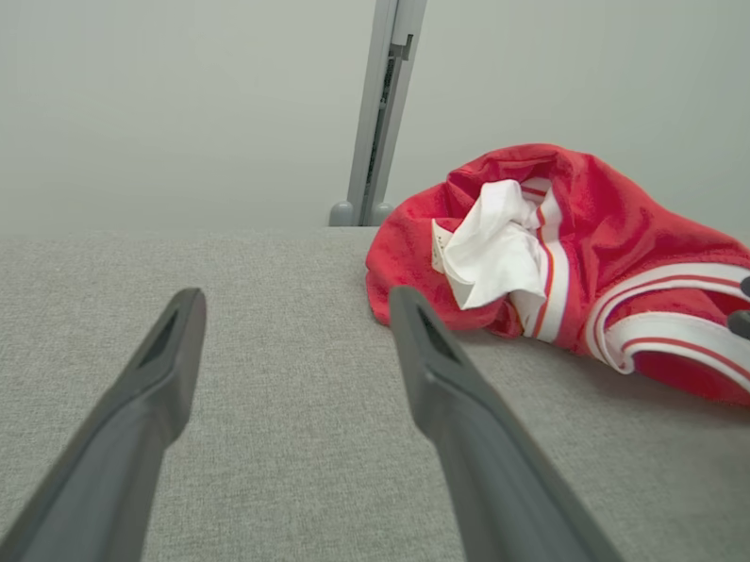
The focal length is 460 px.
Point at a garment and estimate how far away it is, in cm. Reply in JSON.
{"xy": [538, 240], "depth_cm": 28.7}
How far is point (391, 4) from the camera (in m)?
0.63
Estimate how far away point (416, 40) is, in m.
0.66
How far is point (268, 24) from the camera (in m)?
0.62
